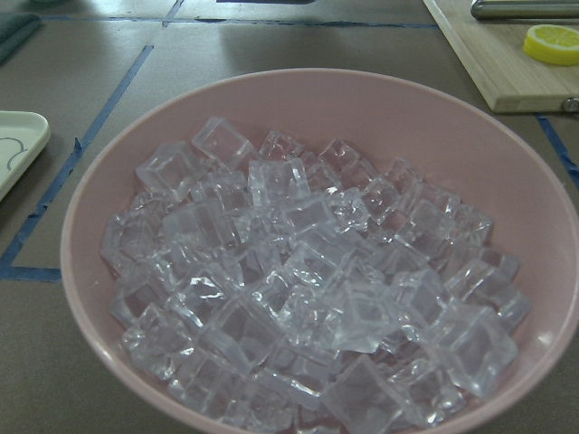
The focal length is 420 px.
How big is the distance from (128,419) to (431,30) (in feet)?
1.671

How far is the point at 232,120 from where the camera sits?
9.61 inches

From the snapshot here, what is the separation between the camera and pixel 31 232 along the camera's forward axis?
287 mm

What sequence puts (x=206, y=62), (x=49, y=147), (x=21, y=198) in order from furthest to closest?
(x=206, y=62)
(x=49, y=147)
(x=21, y=198)

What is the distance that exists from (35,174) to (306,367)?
280 mm

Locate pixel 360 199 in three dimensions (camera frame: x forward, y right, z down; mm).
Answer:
(229, 38, -11)

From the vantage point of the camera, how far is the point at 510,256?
7.50 inches

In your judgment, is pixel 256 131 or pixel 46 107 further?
pixel 46 107

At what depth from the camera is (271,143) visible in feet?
0.822

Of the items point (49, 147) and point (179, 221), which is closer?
point (179, 221)

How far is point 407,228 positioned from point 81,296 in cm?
14.9

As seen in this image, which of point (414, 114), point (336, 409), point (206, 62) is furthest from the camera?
point (206, 62)

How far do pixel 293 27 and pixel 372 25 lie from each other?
0.317ft

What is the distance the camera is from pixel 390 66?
445mm

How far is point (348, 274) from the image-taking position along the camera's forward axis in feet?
0.608

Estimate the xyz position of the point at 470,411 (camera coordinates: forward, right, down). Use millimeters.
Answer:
(118, 51, 54)

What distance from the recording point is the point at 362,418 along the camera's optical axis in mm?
151

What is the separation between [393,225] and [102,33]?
46.1cm

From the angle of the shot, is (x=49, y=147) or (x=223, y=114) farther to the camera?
(x=49, y=147)

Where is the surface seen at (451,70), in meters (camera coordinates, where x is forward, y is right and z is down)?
(0.439, 0.169, -0.156)

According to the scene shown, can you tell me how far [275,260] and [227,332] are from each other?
0.141 ft

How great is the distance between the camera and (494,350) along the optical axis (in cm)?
14.8

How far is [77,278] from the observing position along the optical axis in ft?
0.486
